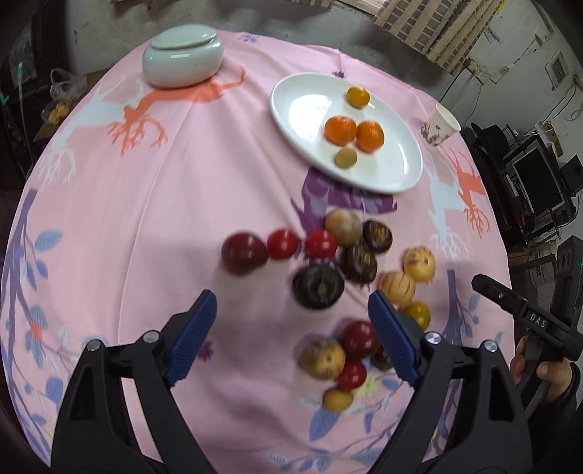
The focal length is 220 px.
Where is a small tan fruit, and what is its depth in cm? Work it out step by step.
Position in the image: (346, 158)
Endpoints: (335, 154), (356, 162)
Size in pixels = sqrt((356 - 335)^2 + (162 - 154)^2) = 22 px
Physical size: about 2.8 cm
Distance from the camera = focal length * physical size / size in pixels = 220 * 2.8 / 22 = 28.0 cm
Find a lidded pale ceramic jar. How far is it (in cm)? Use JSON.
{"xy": [182, 55], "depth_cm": 21.7}
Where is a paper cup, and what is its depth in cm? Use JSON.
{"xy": [439, 126], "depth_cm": 33.9}
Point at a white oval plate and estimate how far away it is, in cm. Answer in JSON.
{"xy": [394, 175], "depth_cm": 30.4}
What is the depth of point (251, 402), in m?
0.156
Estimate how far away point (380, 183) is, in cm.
29.0
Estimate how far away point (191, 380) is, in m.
0.150
